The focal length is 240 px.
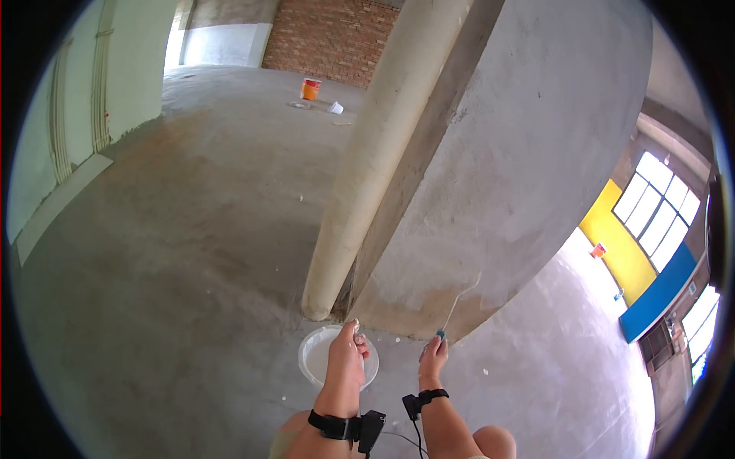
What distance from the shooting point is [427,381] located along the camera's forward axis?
457 mm

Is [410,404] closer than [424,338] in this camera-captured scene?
Yes

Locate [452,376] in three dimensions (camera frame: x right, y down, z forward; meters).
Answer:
(0.352, 0.584, 0.794)

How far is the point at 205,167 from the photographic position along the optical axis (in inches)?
47.17

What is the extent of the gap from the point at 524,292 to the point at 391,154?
4.989 ft

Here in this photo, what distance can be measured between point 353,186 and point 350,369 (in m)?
0.326

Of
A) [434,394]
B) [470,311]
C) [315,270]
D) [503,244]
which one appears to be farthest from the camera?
[470,311]

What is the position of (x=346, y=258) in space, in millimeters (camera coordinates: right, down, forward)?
(-50, 60, 590)

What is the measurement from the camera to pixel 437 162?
1.415 feet

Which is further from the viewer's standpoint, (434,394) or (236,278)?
(236,278)

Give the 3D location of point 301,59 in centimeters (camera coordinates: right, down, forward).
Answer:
(-181.8, -494.8, 515.1)

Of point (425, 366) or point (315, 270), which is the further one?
point (315, 270)

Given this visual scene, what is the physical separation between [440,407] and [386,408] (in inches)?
13.64

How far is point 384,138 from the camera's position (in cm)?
39.1

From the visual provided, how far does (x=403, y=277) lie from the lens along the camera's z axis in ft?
2.122

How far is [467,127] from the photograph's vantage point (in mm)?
379

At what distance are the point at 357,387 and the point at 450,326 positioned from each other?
59.6 cm

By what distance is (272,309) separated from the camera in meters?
0.776

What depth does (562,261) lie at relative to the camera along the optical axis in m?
2.045

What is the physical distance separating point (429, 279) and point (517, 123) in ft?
1.526

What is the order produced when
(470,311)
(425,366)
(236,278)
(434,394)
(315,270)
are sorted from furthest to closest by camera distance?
1. (236,278)
2. (470,311)
3. (315,270)
4. (425,366)
5. (434,394)

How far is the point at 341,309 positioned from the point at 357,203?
20.37 inches

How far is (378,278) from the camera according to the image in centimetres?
65.8
